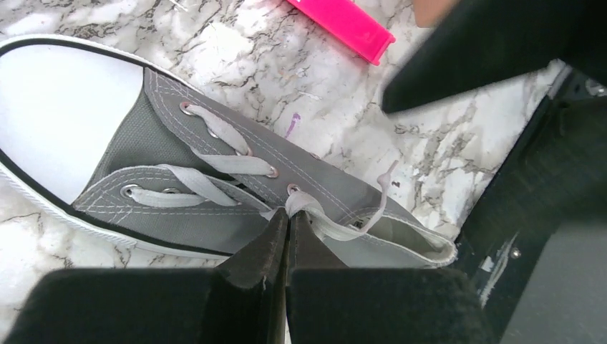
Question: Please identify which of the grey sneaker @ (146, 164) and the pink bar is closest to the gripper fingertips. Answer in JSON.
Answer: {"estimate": "grey sneaker"}

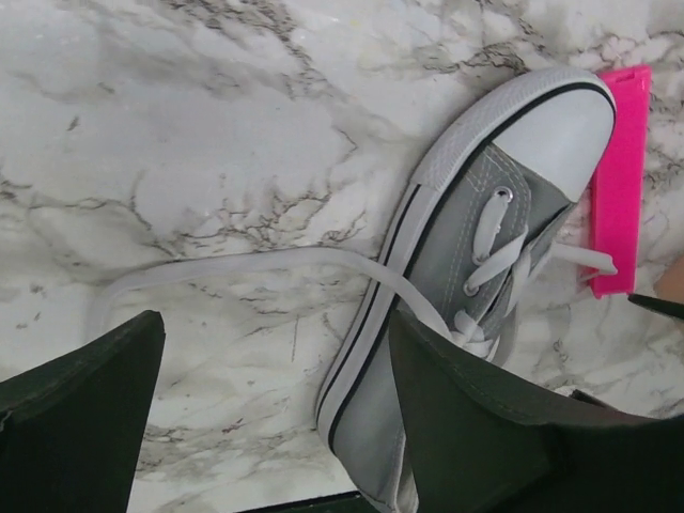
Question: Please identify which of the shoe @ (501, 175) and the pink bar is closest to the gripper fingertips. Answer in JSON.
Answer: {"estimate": "shoe"}

